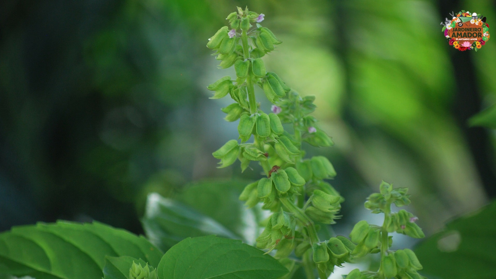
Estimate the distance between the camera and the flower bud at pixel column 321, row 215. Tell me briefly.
Close to 5.9 inches.
